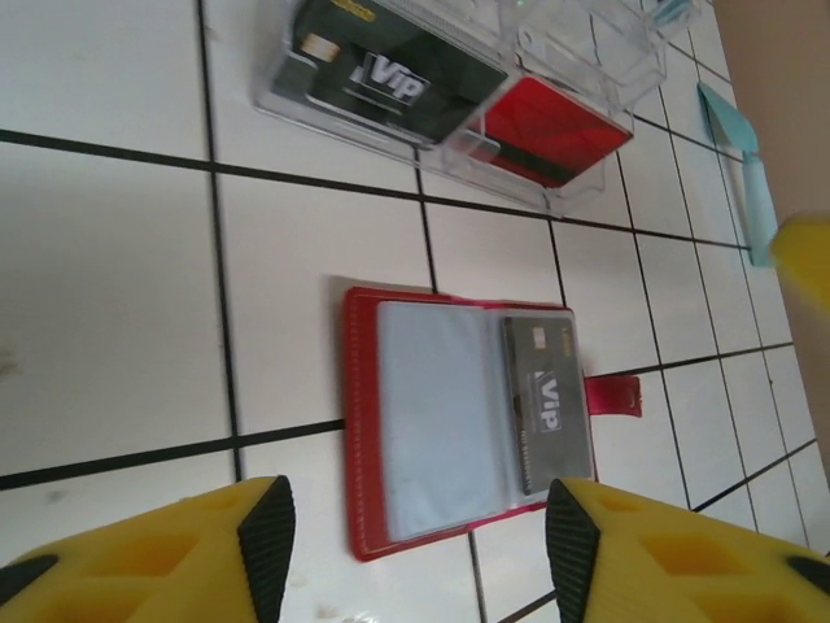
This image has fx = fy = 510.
How far should the open card holder at (x=435, y=434) move left/right, up/down and forward/back, in the camera's frame, to reach where the red card at (x=557, y=131) is?
right by 6.5 cm / up by 14.5 cm / forward by 4.7 cm
Please state whether the red card at (x=557, y=131) is down or up from the black VIP card at (x=545, y=405) in the image frame.
up
I'm curious, is the open card holder at (x=435, y=434) wider than 20 cm?
no
Move the black VIP card at (x=545, y=405), not the camera: which way, horizontally, gets it centred in the image?
left
